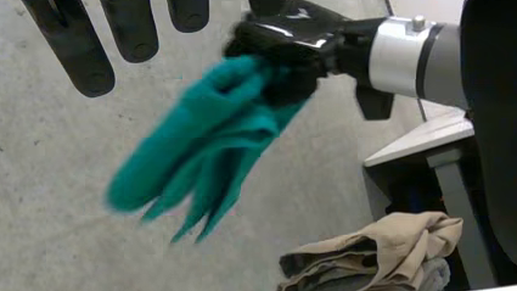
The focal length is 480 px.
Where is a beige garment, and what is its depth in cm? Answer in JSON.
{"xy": [403, 241], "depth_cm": 58.8}
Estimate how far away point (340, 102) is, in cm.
174.8
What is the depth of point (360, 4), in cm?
217.8
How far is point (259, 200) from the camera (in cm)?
118.1
